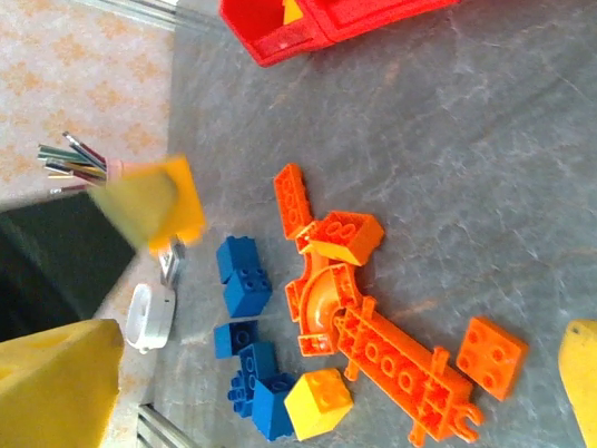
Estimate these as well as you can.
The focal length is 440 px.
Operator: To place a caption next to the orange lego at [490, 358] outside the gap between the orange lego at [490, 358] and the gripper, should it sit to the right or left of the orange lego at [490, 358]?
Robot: Right.
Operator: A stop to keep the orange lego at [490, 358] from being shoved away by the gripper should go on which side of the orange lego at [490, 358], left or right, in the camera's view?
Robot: Right.
